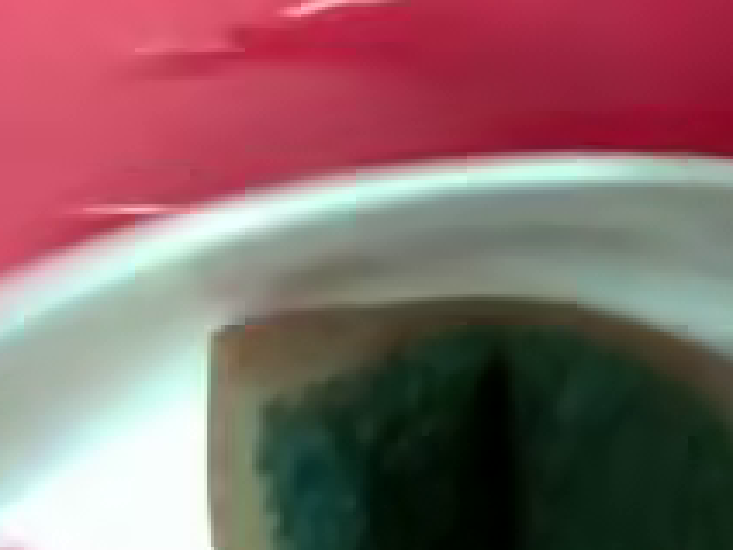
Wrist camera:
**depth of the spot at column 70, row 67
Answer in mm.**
I'd estimate 93mm.

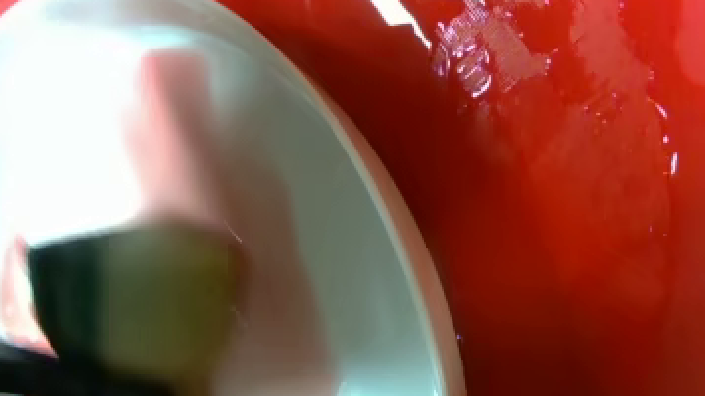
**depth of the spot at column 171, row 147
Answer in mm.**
I'd estimate 157mm.

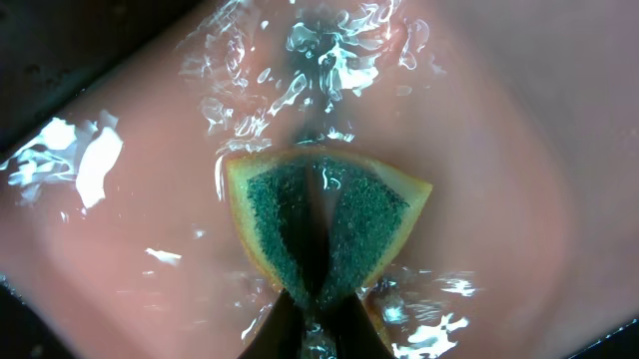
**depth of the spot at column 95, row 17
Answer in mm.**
I'd estimate 72mm.

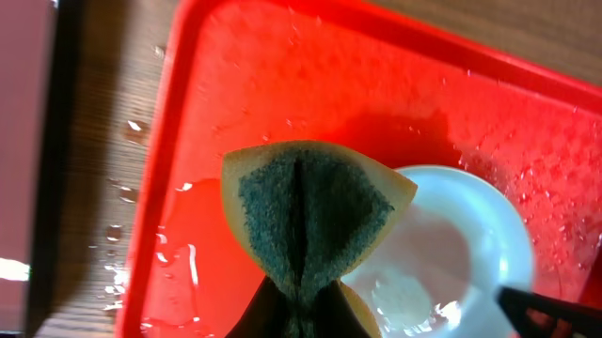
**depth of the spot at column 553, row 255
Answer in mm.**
I'd estimate 271mm.

